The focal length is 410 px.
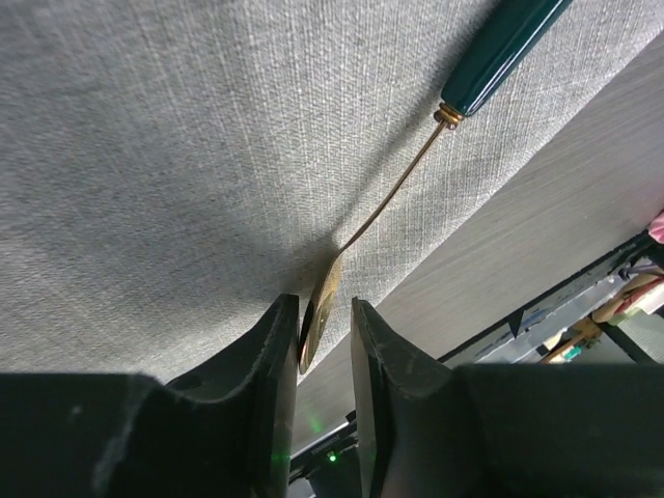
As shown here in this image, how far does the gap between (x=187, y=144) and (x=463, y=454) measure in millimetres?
74

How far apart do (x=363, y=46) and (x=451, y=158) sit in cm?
6.1

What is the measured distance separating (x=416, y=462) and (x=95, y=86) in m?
0.077

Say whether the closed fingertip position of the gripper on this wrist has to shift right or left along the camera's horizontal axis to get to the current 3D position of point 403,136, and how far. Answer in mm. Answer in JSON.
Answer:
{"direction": "right", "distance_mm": 24}

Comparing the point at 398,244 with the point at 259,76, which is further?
the point at 398,244

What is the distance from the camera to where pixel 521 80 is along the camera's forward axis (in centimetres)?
12.1

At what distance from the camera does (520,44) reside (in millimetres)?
96

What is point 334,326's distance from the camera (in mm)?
179

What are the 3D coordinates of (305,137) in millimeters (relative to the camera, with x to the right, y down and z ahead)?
(-7, -28, 99)

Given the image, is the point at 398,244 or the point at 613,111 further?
the point at 613,111

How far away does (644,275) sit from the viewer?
959 millimetres

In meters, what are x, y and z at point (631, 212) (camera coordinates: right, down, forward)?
(0.302, -0.040, 0.407)

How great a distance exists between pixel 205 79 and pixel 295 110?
22 mm

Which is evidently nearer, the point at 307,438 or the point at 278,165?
the point at 278,165

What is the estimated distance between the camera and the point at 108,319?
0.363ft

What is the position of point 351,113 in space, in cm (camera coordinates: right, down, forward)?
(0.5, -3.4, 10.1)

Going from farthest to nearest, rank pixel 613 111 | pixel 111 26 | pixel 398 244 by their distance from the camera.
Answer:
pixel 613 111 → pixel 398 244 → pixel 111 26

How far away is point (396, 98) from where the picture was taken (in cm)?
10.5

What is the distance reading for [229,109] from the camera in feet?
0.270

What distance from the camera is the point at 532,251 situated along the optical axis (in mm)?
310

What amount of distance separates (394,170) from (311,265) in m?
0.044

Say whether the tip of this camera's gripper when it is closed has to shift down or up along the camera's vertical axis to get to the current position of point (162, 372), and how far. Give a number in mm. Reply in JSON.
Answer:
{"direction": "down", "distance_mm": 26}

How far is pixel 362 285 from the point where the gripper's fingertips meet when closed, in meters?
0.025

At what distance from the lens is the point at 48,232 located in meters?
0.082

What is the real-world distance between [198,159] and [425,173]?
0.261ft

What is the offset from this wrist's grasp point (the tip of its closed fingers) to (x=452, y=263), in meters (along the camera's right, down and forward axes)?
(0.071, -0.012, 0.081)

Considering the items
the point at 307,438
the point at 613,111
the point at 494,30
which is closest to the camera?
the point at 494,30
